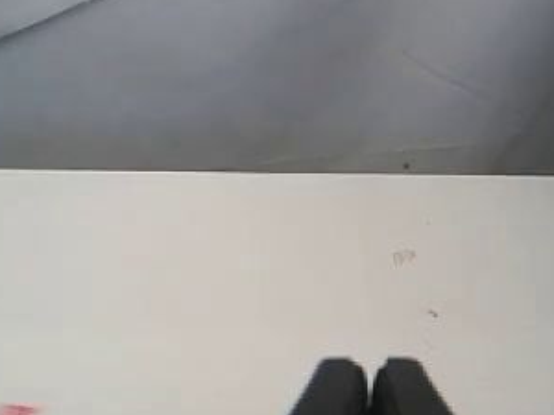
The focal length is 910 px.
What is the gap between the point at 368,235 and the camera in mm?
617

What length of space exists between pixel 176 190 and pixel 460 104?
0.421m

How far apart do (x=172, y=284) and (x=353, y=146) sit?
490mm

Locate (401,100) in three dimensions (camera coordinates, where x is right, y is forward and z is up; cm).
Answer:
(13.7, 99.2, 11.8)

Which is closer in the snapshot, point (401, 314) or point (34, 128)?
point (401, 314)

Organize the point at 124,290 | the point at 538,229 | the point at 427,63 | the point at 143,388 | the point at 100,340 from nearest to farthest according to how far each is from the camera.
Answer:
the point at 143,388
the point at 100,340
the point at 124,290
the point at 538,229
the point at 427,63

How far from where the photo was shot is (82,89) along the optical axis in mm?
1000

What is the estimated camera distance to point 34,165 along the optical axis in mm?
1041

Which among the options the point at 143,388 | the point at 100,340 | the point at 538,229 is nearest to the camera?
the point at 143,388

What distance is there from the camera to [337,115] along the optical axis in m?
1.002

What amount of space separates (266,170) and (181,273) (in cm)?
46.8

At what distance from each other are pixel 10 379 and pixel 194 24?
558 millimetres

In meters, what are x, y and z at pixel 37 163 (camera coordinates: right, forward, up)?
(-0.263, 1.039, 0.049)

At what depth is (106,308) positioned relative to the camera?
0.541 metres

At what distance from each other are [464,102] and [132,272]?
1.733ft

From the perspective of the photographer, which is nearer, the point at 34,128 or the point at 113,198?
the point at 113,198

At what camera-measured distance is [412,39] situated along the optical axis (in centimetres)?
96.2

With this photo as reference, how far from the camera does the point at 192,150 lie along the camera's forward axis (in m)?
1.026

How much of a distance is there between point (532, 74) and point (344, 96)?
8.11 inches

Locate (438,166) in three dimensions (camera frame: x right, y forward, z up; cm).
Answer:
(18.4, 102.4, 4.6)

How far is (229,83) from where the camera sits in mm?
991

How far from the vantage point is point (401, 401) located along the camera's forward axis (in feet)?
0.331

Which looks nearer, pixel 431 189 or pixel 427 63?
pixel 431 189
